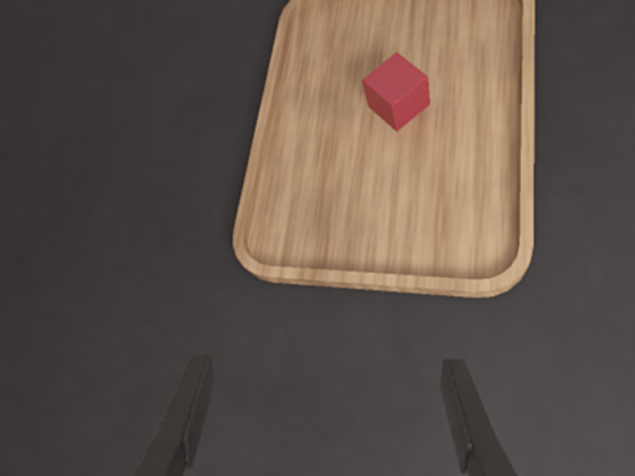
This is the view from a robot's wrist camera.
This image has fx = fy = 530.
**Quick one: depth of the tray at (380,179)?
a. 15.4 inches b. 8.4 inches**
a

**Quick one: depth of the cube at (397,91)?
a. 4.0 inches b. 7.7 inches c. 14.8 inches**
c

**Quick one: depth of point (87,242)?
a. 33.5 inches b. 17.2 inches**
b

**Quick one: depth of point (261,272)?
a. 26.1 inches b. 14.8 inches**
b

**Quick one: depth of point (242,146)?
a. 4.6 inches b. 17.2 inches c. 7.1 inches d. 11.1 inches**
b

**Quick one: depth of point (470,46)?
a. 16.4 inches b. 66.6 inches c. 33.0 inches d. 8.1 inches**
a

